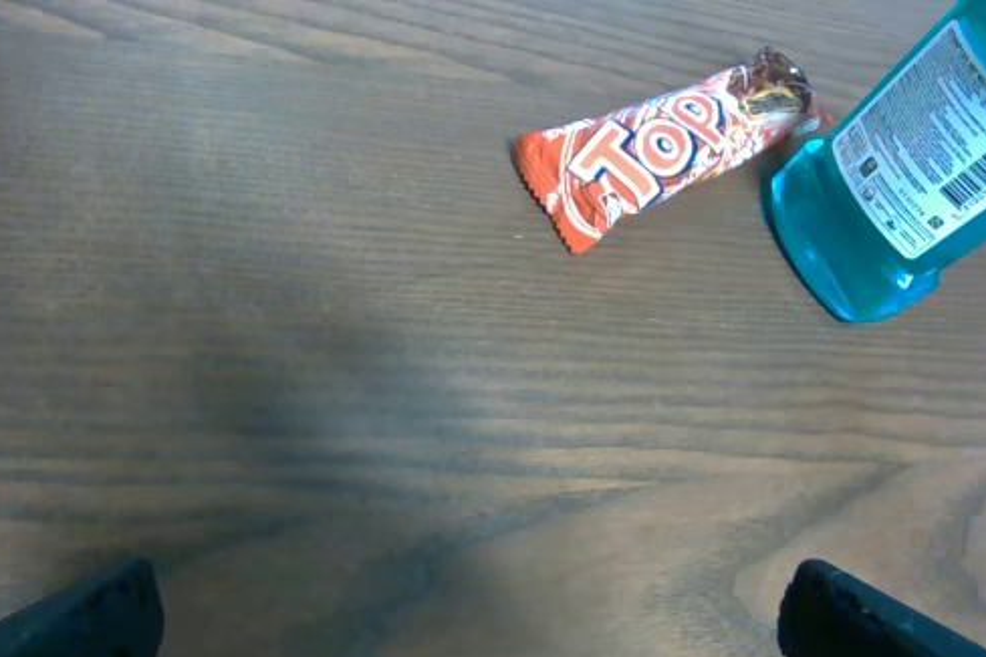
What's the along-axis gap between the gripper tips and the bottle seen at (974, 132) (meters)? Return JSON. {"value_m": 0.148}
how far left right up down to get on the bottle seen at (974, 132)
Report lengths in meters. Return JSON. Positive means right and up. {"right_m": 0.163, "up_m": 0.048}
